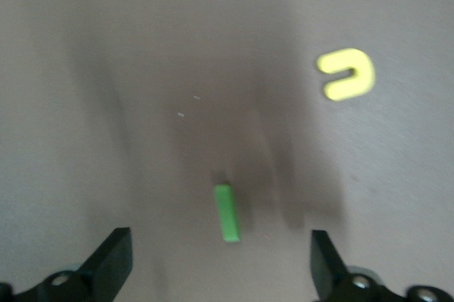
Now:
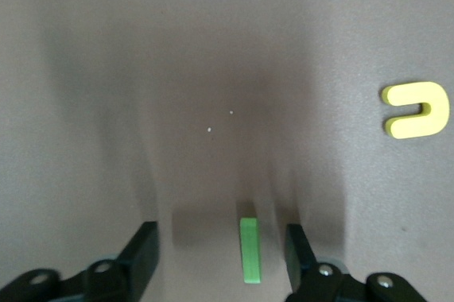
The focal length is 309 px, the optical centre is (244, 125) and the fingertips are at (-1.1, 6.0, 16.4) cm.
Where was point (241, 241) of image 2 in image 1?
[217, 205]
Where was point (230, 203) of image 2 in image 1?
[204, 173]
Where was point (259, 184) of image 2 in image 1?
[227, 154]
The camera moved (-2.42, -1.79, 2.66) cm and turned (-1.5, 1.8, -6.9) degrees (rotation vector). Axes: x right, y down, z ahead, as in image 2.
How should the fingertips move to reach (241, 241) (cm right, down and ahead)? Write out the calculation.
Match in image 1: (217, 205)
Lens distortion: small
Corrected for the turn = (217, 205) rotated by (1.5, -1.8, 6.9) degrees = (198, 192)
Disparity in y = 192 - 241 = -49 px
Pixels from centre = 192 - 125 = 67 px
Depth = (focal length × move down - pixels from centre × move ahead) / disparity = (309 × (-1.79) - 67 × 2.66) / (-49) = (-553.11 - 178.22) / (-49) = -731.33 / (-49) = 14.9 cm
Right of the camera = (x - centre x) × depth / focal length = (241 - 244) × 14.9 / 309 = -0.1 cm
Down from the camera = (y - centre y) × depth / focal length = (241 - 125) × 14.9 / 309 = 5.6 cm
Offset = (right, down, depth) - fingertips = (-0.1, 5.6, 14.9) - (-1.1, 6.0, 16.4) = (1.0, -0.4, -1.5) cm
Is that point where the fingertips would close? yes
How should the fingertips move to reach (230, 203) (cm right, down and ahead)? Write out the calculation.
Match in image 1: (204, 173)
Lens distortion: small
Corrected for the turn = (204, 173) rotated by (1.5, -1.8, 6.9) degrees = (189, 159)
Disparity in y = 159 - 203 = -44 px
Pixels from centre = 159 - 125 = 34 px
Depth = (focal length × move down - pixels from centre × move ahead) / disparity = (309 × (-1.79) - 34 × 2.66) / (-44) = (-553.11 - 90.44) / (-44) = -643.55 / (-44) = 14.6 cm
Right of the camera = (x - centre x) × depth / focal length = (230 - 244) × 14.6 / 309 = -0.7 cm
Down from the camera = (y - centre y) × depth / focal length = (203 - 125) × 14.6 / 309 = 3.7 cm
Offset = (right, down, depth) - fingertips = (-0.7, 3.7, 14.6) - (-1.1, 6.0, 16.4) = (0.4, -2.3, -1.8) cm
Is that point where the fingertips would close? no
